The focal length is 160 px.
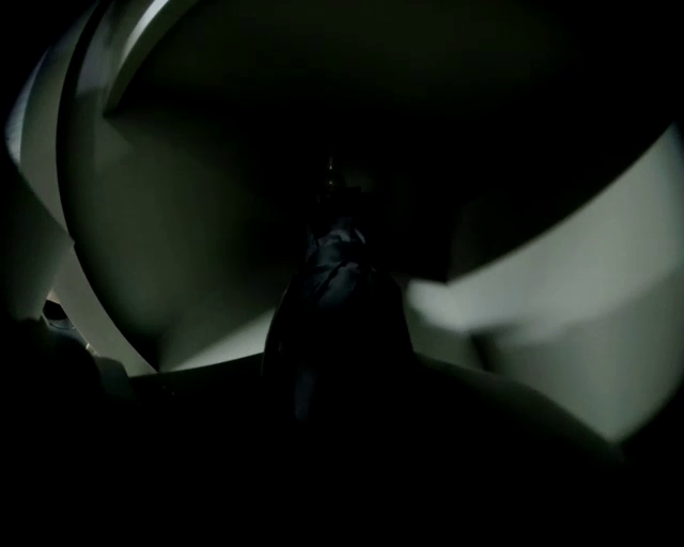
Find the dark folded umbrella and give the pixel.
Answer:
[336,267]

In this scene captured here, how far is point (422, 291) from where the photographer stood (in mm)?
213

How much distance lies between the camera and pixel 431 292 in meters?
0.210

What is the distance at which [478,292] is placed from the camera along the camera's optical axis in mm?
140

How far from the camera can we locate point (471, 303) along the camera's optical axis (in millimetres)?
148

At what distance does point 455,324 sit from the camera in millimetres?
158

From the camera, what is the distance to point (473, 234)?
15.9cm

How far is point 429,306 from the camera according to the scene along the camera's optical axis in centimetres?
18.6

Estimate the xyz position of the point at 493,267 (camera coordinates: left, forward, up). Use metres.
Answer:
(-0.143, 0.120, 0.003)

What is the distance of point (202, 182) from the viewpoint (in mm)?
111

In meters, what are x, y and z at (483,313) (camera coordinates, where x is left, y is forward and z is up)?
(-0.137, 0.125, -0.042)
